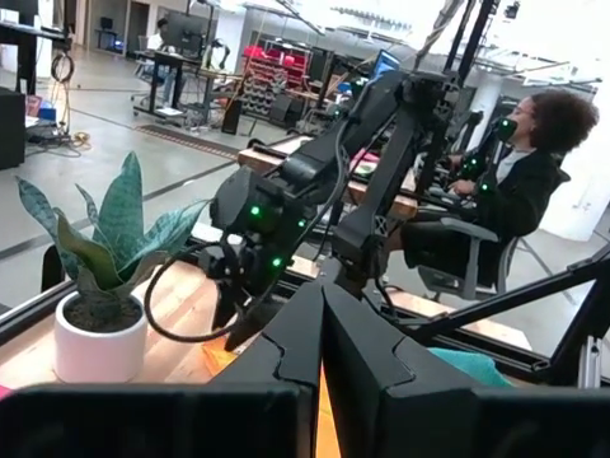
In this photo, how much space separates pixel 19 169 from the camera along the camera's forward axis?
3.19 meters

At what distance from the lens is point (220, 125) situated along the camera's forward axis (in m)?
5.35

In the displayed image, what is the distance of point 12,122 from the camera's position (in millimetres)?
3045

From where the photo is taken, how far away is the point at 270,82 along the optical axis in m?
4.94

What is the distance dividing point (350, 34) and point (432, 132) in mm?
4552

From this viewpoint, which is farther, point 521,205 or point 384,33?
point 384,33

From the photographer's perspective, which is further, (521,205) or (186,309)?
(521,205)

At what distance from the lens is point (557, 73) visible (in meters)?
4.44

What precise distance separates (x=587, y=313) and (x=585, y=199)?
4.91 meters

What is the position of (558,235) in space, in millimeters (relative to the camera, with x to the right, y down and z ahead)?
(2949, 83, 4863)

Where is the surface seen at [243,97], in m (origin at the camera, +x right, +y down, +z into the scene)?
(-0.767, -1.628, 5.085)

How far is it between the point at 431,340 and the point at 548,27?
4.87m

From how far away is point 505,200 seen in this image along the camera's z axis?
5.308 ft

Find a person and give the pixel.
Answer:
(522, 178)

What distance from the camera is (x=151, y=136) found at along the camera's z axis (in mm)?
5048

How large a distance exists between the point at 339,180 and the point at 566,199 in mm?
5159

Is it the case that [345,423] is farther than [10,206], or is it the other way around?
[10,206]

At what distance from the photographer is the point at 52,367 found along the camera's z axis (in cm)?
45.6
